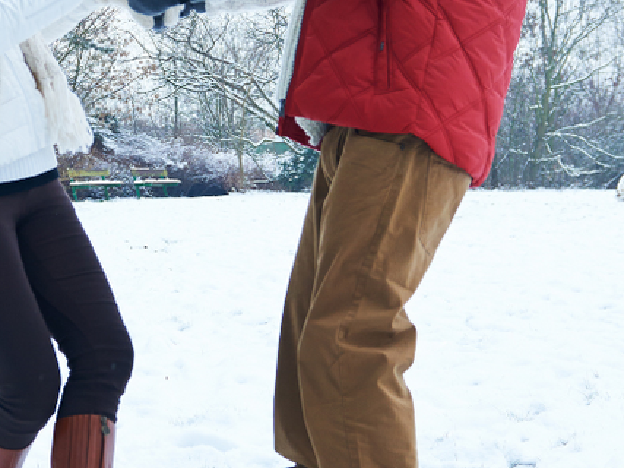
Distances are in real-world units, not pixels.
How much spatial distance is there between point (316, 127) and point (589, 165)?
27.4 metres

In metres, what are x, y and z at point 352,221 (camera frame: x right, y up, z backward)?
(0.08, 0.03, -1.89)

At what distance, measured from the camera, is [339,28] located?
1867 mm

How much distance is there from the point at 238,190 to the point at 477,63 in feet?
58.1

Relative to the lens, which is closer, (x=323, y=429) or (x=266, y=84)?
(x=323, y=429)

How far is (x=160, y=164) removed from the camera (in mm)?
20982

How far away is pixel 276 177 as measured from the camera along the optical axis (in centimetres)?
2069

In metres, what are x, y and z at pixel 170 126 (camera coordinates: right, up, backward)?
(-4.56, 3.47, -27.52)

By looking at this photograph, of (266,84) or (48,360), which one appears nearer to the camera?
(48,360)

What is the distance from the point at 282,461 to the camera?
10.3 ft

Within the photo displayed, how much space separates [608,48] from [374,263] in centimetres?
2830

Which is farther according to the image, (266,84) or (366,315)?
(266,84)

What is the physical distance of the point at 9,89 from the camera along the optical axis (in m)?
1.93

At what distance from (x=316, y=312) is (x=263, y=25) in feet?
61.8

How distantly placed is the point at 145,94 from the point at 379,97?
1702 cm

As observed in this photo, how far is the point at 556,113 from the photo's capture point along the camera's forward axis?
93.2ft

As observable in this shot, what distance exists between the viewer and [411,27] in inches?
70.3

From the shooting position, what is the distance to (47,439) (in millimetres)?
3258

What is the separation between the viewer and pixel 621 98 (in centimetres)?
3008

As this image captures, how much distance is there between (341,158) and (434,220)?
239 mm

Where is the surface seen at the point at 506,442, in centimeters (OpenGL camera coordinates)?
(67, -72, -336)
